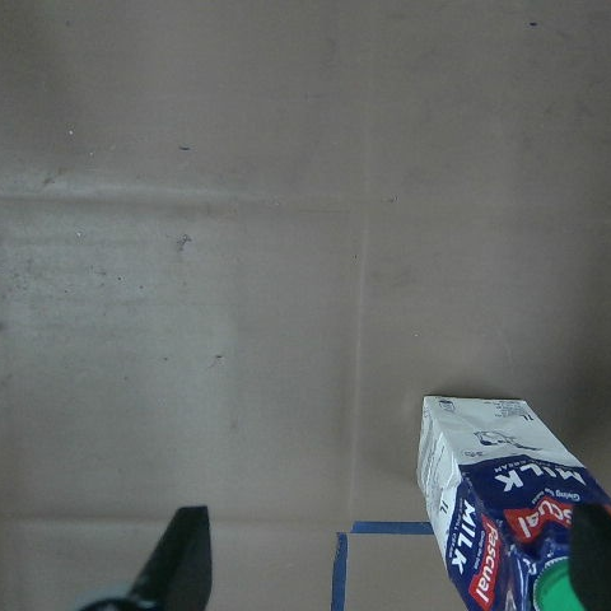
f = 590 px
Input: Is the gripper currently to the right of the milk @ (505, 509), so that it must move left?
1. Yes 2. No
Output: 2
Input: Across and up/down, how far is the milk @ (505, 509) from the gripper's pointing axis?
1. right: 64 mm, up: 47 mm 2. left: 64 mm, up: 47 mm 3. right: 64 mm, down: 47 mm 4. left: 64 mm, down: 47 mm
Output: 3
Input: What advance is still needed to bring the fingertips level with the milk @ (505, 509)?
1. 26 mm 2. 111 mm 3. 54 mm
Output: 2
